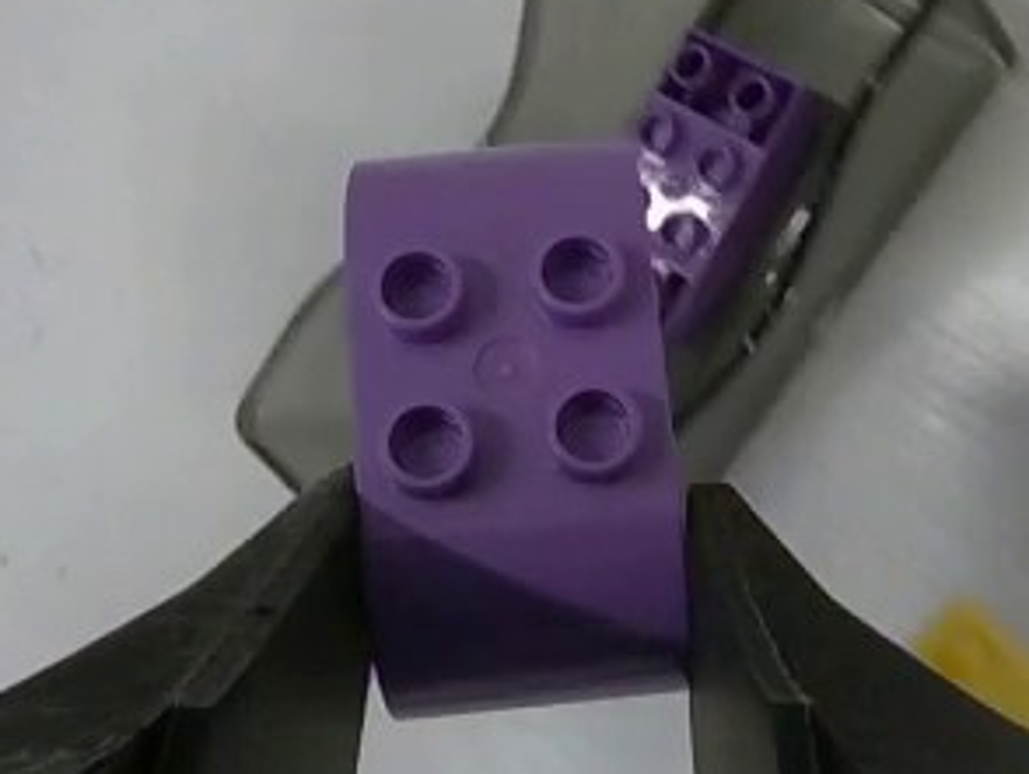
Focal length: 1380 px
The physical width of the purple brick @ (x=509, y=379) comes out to 3.1 cm.
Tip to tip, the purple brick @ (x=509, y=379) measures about 5.6 cm.
